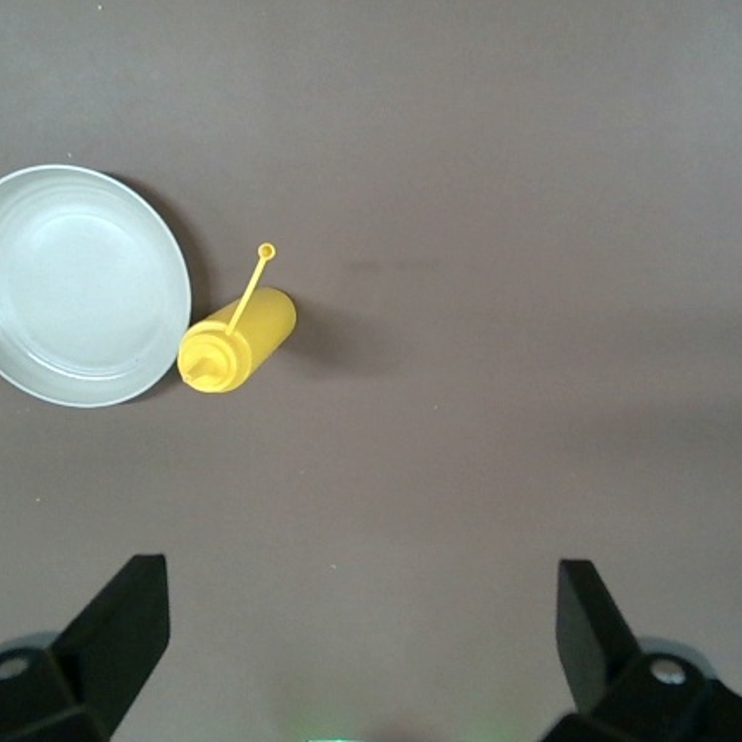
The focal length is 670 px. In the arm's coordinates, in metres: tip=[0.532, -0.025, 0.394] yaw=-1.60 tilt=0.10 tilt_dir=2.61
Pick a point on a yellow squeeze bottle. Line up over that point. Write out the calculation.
Yellow squeeze bottle: at (229, 345)
Going straight down, the gripper lands at: (417, 307)
Gap right in the picture ≈ -0.110 m
Gap up in the picture ≈ 0.002 m
Picture right, in the arm's axes = (cos(yaw), sin(yaw)) = (cos(-1.60), sin(-1.60)) = (-0.029, -1.000)
Picture up, in the arm's axes = (-sin(yaw), cos(yaw)) = (1.000, -0.029)
Move = gap right * picture right + gap up * picture up = -0.110 * (-0.029, -1.000) + 0.002 * (1.000, -0.029) = (0.005, 0.110) m
New position = tip + move = (0.532, -0.025) + (0.005, 0.110) = (0.537, 0.085) m
Distance to move = sqrt(0.005^2 + 0.110^2) = 0.110 m
Already lined up (within 0.02 m)? 0.110 >= 0.02, so no
